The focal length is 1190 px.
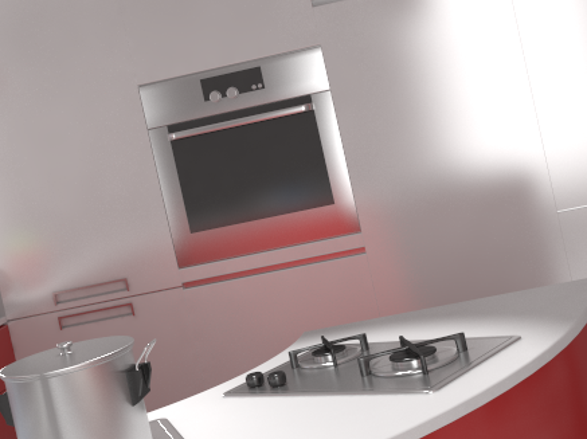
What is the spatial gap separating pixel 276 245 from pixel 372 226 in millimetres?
312

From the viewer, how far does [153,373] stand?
3882 millimetres

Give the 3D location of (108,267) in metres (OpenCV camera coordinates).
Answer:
(-0.59, 0.15, 3.86)

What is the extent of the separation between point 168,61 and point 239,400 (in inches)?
73.9

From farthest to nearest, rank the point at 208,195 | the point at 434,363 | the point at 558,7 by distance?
the point at 208,195 > the point at 558,7 > the point at 434,363

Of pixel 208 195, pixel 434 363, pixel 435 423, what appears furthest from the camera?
pixel 208 195

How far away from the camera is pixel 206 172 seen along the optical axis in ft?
12.4

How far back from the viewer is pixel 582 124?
357 centimetres

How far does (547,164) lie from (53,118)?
61.7 inches

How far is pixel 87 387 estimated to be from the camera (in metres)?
1.61

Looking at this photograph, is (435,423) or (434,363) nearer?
(435,423)

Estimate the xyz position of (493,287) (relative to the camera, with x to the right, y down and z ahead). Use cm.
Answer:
(62, 21, 368)

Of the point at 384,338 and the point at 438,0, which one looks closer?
the point at 384,338

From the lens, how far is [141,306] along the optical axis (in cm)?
386

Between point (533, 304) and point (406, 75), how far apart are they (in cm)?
146

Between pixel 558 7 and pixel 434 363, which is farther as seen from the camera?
pixel 558 7

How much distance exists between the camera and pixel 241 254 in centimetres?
379

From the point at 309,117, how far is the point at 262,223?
1.21 ft

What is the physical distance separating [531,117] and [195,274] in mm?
1164

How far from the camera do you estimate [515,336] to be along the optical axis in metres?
2.06

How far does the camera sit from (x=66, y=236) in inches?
152

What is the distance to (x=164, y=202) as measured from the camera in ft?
12.5

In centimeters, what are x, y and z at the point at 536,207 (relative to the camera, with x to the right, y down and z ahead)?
(74, -4, 363)
